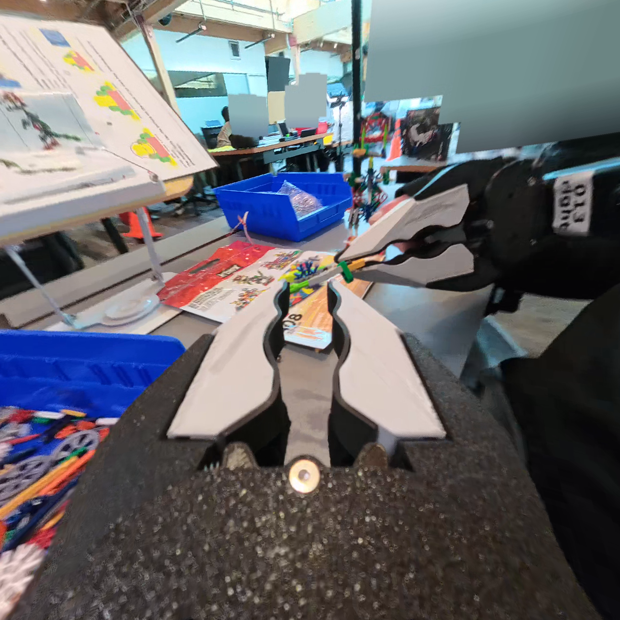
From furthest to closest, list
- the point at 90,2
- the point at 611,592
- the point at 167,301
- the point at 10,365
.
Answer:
the point at 90,2 > the point at 167,301 > the point at 10,365 > the point at 611,592

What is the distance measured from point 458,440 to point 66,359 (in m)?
0.281

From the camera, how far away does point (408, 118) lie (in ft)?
5.407

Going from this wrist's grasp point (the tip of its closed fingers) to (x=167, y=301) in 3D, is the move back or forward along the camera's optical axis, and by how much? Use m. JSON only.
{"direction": "forward", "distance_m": 0.261}

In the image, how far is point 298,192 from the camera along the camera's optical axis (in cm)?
67.8

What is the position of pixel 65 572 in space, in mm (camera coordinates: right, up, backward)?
(-40, -43, -43)

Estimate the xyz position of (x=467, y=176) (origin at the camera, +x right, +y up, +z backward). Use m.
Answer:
(0.107, 0.091, -0.176)

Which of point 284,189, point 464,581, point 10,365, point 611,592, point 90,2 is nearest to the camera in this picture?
point 464,581

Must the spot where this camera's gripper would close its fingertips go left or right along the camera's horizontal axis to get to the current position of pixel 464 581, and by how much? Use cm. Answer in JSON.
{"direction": "right", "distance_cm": 2.3}

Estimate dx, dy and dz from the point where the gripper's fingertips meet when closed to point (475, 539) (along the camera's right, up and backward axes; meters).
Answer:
(0.027, -0.054, 0.108)

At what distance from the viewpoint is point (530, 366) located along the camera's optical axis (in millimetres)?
279

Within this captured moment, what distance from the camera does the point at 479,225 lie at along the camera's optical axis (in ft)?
0.623

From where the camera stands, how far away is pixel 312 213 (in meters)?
0.573

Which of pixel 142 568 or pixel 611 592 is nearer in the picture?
pixel 142 568

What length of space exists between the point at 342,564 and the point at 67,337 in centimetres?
25.2

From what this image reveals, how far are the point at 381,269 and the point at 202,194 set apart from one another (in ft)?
15.976

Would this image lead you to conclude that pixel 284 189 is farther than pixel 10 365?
Yes

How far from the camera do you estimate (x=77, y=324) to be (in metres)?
0.384

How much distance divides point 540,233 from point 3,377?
0.481 metres

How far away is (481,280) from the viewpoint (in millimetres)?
197

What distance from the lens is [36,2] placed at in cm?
437.5

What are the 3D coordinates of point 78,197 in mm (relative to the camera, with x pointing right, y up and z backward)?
(-255, 124, -287)

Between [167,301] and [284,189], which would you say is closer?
[167,301]

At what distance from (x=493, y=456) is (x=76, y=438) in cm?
32.0

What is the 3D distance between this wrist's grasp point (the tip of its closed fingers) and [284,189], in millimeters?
630

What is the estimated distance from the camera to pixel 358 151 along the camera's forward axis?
15.72 inches

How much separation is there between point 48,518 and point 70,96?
0.450 meters
